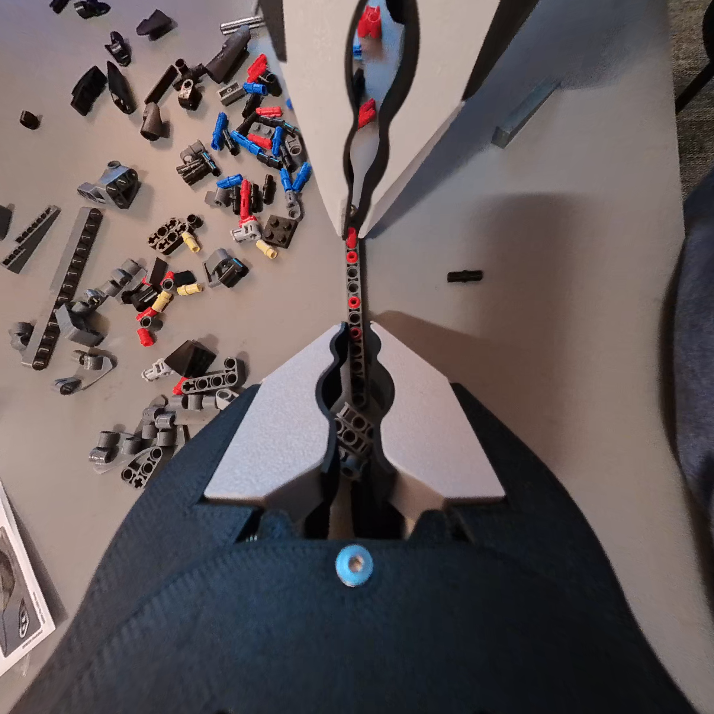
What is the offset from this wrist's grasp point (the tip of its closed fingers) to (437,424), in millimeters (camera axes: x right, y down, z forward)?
(22, 33, -71)

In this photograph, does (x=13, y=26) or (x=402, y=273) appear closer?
(x=402, y=273)

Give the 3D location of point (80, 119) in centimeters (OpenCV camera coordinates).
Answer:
(-19.1, -16.4, 20.7)

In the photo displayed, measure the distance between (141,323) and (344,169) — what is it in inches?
5.31

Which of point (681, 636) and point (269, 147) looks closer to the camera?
point (681, 636)

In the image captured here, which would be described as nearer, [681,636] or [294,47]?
[294,47]

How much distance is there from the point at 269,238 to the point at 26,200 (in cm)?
18.1

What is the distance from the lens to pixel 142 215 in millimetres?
186

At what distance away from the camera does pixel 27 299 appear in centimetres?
18.7

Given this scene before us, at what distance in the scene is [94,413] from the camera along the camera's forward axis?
167 mm

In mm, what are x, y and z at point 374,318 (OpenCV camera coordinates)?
(9, -20, 154)

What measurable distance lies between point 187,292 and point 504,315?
0.169 meters

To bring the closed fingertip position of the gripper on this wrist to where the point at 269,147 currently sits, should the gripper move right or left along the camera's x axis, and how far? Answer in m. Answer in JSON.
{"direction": "left", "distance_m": 0.052}

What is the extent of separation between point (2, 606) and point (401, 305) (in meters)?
0.254

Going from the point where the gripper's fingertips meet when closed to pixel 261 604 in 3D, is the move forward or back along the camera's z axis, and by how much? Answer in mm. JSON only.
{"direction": "back", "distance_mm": 107}

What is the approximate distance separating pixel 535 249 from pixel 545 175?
41 mm

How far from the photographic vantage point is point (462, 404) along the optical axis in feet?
0.286

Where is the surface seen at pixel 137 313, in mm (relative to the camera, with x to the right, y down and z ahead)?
(-128, -25, 174)

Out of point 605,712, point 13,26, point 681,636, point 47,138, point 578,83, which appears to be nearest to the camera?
point 605,712

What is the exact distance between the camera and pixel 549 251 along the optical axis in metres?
0.148

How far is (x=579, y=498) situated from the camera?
12.8 centimetres

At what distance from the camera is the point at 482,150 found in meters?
0.162

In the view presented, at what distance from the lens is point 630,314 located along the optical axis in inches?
5.42

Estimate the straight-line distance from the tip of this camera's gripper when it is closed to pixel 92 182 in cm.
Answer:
20.5

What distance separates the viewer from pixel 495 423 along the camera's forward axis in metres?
0.080

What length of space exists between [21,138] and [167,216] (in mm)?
142

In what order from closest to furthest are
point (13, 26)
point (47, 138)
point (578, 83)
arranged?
point (578, 83)
point (47, 138)
point (13, 26)
